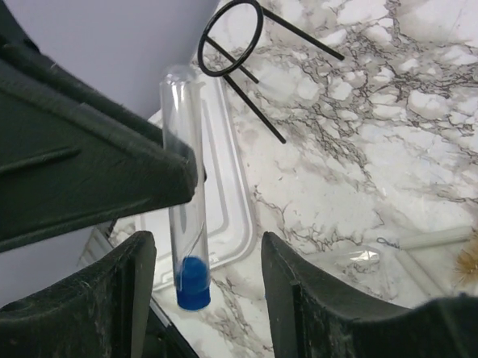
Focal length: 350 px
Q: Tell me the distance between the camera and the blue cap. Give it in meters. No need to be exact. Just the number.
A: 0.12
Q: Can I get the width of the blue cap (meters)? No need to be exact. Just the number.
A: 0.01
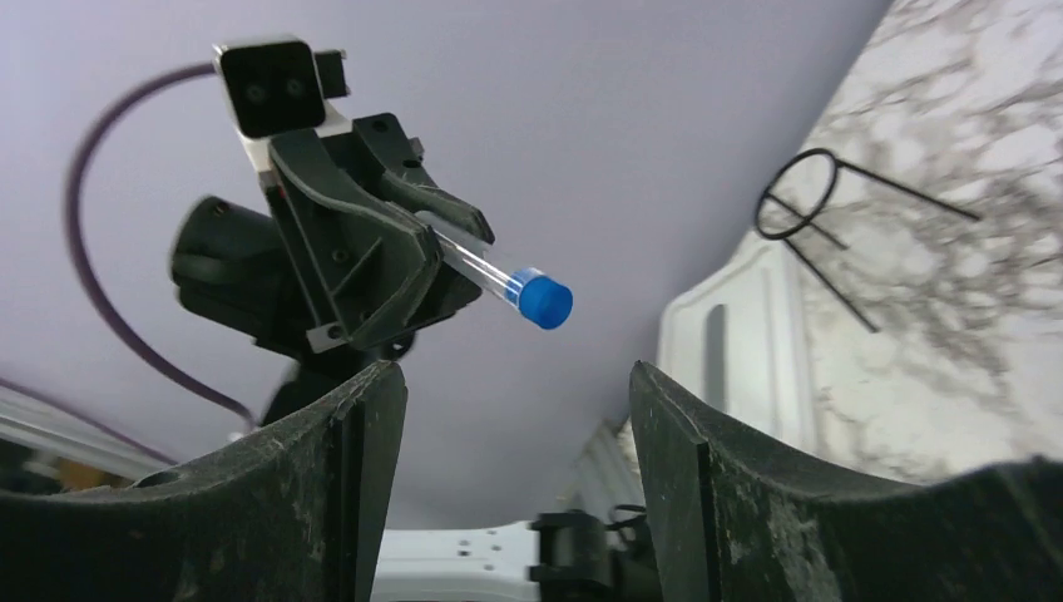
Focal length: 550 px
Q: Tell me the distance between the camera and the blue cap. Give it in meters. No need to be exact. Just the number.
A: 0.14
